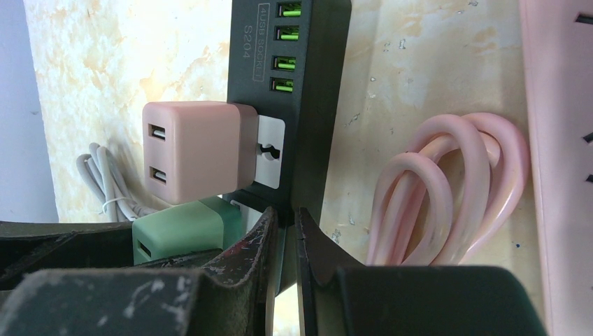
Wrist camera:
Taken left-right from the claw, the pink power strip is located 7 cm to the right.
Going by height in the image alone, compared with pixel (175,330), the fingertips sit higher.
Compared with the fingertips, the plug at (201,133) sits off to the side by 3 cm to the left.
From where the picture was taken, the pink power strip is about 8 cm away.
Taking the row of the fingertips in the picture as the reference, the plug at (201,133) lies above it.
